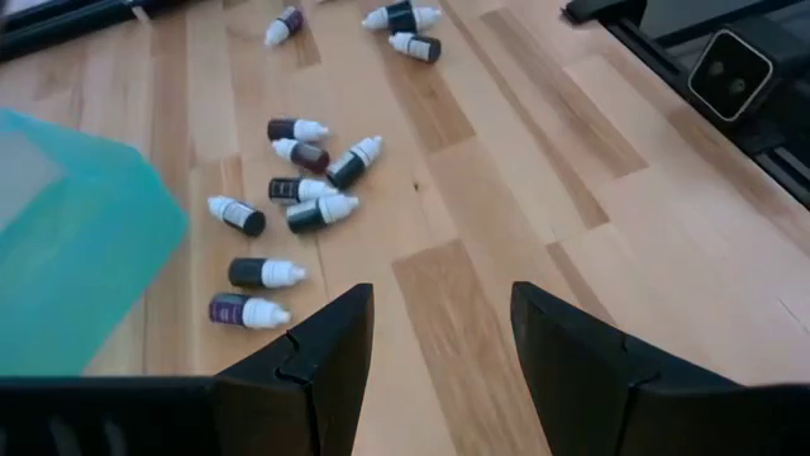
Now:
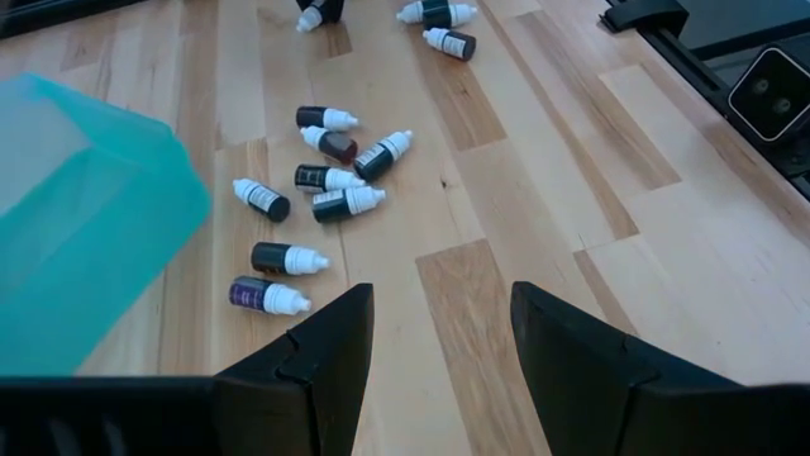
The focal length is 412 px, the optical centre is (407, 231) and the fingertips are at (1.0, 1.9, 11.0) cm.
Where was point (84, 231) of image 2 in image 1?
[57, 260]
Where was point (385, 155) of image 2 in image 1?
[355, 162]
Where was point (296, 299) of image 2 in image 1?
[275, 312]
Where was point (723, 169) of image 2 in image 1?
[688, 151]
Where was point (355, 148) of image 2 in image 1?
[326, 158]
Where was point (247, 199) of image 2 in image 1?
[222, 216]
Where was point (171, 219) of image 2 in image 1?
[147, 242]
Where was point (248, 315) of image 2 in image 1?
[228, 330]
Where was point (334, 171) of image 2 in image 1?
[307, 182]
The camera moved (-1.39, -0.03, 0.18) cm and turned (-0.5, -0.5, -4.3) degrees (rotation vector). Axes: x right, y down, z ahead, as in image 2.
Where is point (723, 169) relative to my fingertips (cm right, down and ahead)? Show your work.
Same point in image 1: (688, 151)
Lens distortion: small
Without the rotation = (688, 151) rotated by (0.5, 0.5, 4.3) degrees = (699, 168)
Shift in x = 699 - 723 = -24 px
Pixels from centre = 699 - 407 = 292 px
Depth = (focal length * move right - pixels from centre * move ahead) / shift = (412 * (-1.39) - 292 * 0.18) / (-24) = (-572.68 - 52.56) / (-24) = -625.24 / (-24) = 26.1 cm
Right of the camera ≈ 20.3 cm
Down from the camera ≈ -4.0 cm
Offset = (right, down, depth) - fingertips = (20.3, -4.0, 26.1) - (1.0, 1.9, 11.0) = (19.3, -5.9, 15.1) cm
Is that point where the fingertips would close? no
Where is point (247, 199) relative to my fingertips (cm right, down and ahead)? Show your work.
Same point in image 1: (222, 216)
Lens distortion: small
Without the rotation = (222, 216) rotated by (0.5, 0.5, 4.3) degrees = (228, 199)
Shift in x = 228 - 247 = -19 px
Pixels from centre = 228 - 407 = -179 px
Depth = (focal length * move right - pixels from centre * move ahead) / shift = (412 * (-1.39) - (-179) * 0.18) / (-19) = (-572.68 - (-32.22)) / (-19) = -540.46 / (-19) = 28.4 cm
Right of the camera = (x - centre x) * depth / focal length = (247 - 407) * 28.4 / 412 = -11.0 cm
Down from the camera = (y - centre y) * depth / focal length = (199 - 231) * 28.4 / 412 = -2.2 cm
Offset = (right, down, depth) - fingertips = (-11.0, -2.2, 28.4) - (1.0, 1.9, 11.0) = (-12.0, -4.1, 17.4) cm
Is that point where the fingertips would close? no
